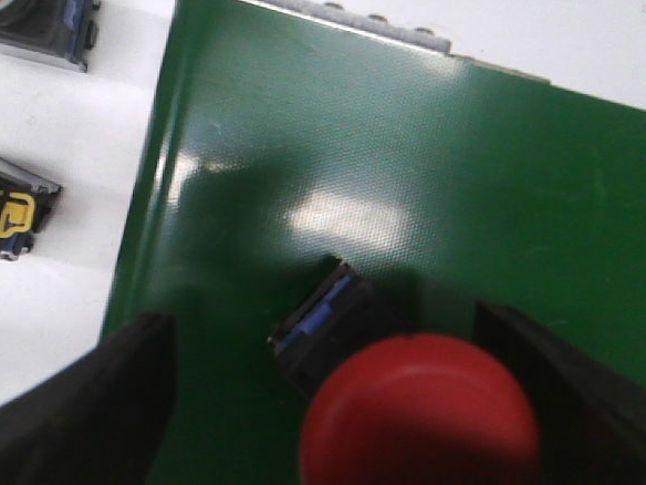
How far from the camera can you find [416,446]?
0.089m

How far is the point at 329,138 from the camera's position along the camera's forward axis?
0.505 feet

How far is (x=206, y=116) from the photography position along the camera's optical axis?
15.0cm

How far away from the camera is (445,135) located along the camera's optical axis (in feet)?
0.516

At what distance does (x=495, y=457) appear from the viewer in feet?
0.290

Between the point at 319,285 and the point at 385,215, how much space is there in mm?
28

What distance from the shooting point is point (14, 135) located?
0.682ft

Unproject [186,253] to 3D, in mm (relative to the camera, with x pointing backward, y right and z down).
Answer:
(-153, -38, 3)

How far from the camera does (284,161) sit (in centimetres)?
15.3

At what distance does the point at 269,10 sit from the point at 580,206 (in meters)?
0.107

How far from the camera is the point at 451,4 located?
22.4cm

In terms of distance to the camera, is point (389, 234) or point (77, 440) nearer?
point (77, 440)

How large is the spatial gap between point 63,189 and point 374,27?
137 mm

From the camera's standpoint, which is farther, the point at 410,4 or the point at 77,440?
the point at 410,4

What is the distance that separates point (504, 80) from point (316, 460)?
0.391ft

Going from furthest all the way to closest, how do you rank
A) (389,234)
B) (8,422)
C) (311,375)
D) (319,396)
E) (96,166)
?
1. (96,166)
2. (389,234)
3. (311,375)
4. (319,396)
5. (8,422)

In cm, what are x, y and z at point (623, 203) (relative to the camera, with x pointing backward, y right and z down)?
(-16.5, 9.1, -1.2)

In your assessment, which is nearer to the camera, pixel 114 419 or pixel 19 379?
pixel 114 419

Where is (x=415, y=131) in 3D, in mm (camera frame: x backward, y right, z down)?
(-156, 27, -32)

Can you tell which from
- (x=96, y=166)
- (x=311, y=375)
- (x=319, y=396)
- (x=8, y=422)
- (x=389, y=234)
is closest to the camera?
(x=8, y=422)

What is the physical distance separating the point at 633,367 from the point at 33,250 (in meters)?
0.215

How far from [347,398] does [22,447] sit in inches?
1.81

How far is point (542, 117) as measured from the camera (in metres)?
0.160
